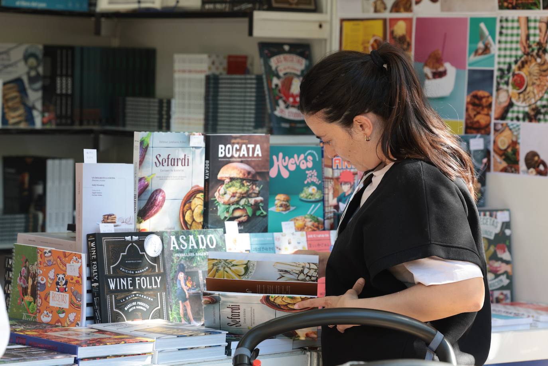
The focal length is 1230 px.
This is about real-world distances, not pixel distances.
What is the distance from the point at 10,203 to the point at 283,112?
6.48 feet

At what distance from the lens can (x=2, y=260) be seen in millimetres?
7326

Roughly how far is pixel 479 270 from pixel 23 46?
5312 mm

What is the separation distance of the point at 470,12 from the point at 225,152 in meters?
1.79

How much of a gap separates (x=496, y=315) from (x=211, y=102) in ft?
8.95

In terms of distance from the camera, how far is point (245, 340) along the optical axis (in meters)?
2.25

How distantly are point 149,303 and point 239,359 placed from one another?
4.38 ft

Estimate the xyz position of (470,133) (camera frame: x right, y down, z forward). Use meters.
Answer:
(0.85, -0.21, 5.34)

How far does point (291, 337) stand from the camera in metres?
3.43

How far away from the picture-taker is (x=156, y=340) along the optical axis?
10.1 feet

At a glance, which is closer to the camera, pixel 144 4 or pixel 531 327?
pixel 531 327

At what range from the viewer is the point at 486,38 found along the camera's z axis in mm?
5250

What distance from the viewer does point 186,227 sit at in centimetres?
386

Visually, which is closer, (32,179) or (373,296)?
(373,296)

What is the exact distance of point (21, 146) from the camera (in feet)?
25.8

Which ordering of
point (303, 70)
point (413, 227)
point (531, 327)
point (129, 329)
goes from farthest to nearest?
point (303, 70)
point (531, 327)
point (129, 329)
point (413, 227)

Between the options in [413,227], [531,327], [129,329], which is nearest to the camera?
[413,227]

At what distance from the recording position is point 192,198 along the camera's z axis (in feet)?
12.7

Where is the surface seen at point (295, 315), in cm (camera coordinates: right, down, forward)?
(4, 24, 226)

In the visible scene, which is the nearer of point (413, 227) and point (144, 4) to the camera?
point (413, 227)

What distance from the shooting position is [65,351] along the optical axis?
2.89 meters

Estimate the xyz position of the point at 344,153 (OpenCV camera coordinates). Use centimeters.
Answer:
(16, -7, 286)

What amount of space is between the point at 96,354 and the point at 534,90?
2712 millimetres
